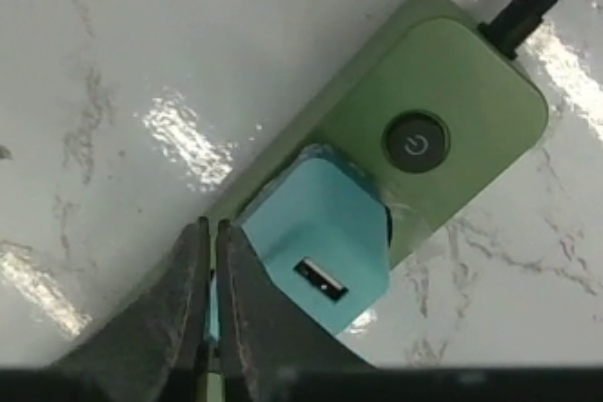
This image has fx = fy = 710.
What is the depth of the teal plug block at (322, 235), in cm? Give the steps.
Real size ≈ 3.4 cm
Edges: (272, 185), (381, 295)
Apparent size = √((381 - 272)² + (295 - 185)²) = 155 px
Depth = focal length × real size / apparent size = 710 × 3.4 / 155 = 15.6 cm
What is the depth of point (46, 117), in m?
0.235
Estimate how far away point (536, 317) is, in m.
0.230
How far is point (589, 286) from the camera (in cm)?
22.4
